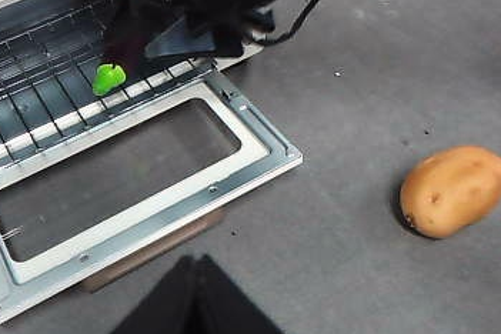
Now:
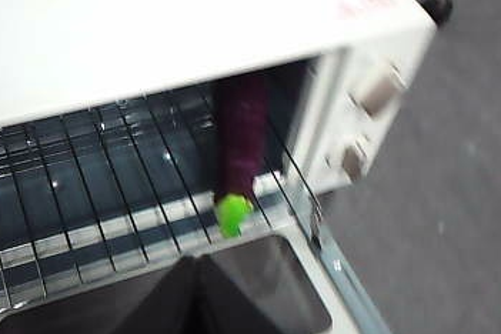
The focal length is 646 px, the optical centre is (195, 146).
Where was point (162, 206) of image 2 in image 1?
[101, 100]
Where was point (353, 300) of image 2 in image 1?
[258, 127]
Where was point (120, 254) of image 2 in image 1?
[73, 137]
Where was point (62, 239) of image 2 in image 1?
[27, 136]
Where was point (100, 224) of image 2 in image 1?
[55, 122]
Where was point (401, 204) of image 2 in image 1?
[305, 64]
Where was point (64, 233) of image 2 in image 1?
[28, 132]
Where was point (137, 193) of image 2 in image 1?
[84, 95]
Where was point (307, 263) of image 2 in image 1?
[220, 111]
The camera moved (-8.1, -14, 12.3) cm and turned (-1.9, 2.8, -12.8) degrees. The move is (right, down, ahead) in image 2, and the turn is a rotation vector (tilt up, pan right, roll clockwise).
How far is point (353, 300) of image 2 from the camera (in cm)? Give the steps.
Same point in image 1: (258, 127)
Lens distortion: small
With the camera's turn undone = (258, 127) rotated by (1.9, -2.8, 12.8) degrees = (232, 117)
Parallax in y = 117 - 300 = -183 px
Pixels from centre = 117 - 146 = -29 px
Depth = (focal length * move down - pixels from centre * move ahead) / parallax = (646 * (-14) - (-29) * 12.3) / (-183) = (-9044 - (-356.7)) / (-183) = -8687.3 / (-183) = 47.5 cm
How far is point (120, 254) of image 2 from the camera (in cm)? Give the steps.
Same point in image 1: (73, 137)
Lens distortion: small
With the camera's turn undone = (73, 137) rotated by (1.9, -2.8, 12.8) degrees = (48, 85)
Parallax in y = 85 - 254 = -169 px
Pixels from centre = 85 - 146 = -61 px
Depth = (focal length * move down - pixels from centre * move ahead) / parallax = (646 * (-14) - (-61) * 12.3) / (-169) = (-9044 - (-750.3)) / (-169) = -8293.7 / (-169) = 49.1 cm
